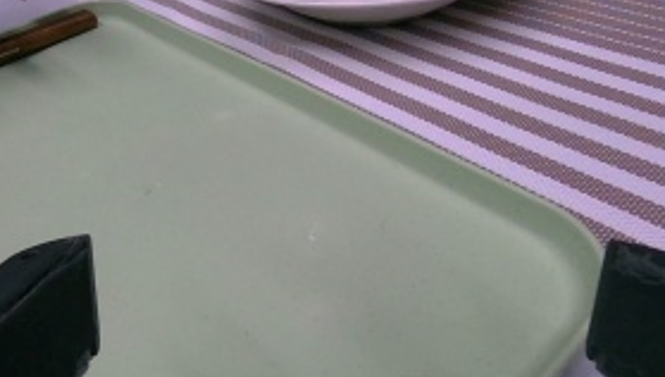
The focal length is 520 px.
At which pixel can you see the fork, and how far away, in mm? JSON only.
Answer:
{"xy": [10, 39], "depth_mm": 329}

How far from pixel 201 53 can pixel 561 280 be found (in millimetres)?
229

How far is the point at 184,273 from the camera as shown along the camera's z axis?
0.19 metres

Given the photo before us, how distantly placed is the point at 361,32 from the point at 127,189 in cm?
17.7

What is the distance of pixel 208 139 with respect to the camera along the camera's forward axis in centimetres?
24.9

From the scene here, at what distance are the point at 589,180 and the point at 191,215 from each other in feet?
0.53

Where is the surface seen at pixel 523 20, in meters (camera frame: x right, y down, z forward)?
(0.113, -0.100, 0.324)

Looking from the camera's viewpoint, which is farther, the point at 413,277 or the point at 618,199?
the point at 618,199

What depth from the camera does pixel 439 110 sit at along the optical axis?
0.845 feet

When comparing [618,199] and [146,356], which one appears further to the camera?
[618,199]

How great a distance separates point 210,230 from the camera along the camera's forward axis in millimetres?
203

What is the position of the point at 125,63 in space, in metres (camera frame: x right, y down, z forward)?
(-0.129, -0.078, 0.316)

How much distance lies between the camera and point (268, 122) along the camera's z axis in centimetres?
25.5

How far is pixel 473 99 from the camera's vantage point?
264 mm

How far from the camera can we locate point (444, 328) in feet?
0.54

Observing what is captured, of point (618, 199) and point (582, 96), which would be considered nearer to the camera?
point (618, 199)

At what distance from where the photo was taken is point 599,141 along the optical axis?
0.768 feet

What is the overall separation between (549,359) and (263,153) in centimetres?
14.3
